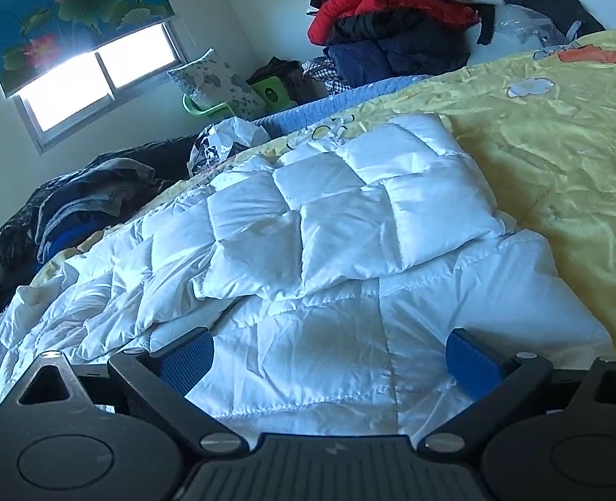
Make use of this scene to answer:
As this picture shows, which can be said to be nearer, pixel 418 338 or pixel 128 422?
pixel 128 422

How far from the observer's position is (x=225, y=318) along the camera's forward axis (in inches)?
8.20

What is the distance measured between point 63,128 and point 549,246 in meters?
2.276

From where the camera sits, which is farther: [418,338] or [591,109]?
[591,109]

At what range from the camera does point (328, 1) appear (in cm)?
134.5

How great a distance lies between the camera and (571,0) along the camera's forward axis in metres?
1.088

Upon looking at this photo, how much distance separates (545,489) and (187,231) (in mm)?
265

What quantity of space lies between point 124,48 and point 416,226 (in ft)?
8.025

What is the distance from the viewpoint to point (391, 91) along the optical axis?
552 mm

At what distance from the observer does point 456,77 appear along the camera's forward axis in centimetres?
48.1

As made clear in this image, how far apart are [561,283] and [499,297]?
0.029 metres

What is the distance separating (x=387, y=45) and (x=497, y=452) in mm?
1392

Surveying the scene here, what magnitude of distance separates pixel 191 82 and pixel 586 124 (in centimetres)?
204.8

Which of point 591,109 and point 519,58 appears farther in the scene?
point 519,58

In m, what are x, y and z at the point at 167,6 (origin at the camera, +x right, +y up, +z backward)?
(-0.967, 1.600, -2.033)

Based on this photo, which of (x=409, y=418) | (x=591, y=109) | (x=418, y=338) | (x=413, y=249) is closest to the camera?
(x=409, y=418)

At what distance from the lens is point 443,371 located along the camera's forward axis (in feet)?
0.387

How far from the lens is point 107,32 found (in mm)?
1792

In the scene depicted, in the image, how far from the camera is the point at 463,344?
0.346 ft

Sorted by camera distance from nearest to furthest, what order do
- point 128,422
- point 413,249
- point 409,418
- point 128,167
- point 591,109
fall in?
1. point 128,422
2. point 409,418
3. point 413,249
4. point 591,109
5. point 128,167

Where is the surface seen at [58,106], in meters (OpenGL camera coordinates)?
(-1.423, 0.790, -1.699)

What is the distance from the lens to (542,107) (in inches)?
11.34

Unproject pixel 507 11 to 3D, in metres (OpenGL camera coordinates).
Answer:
(0.761, 0.938, -1.119)
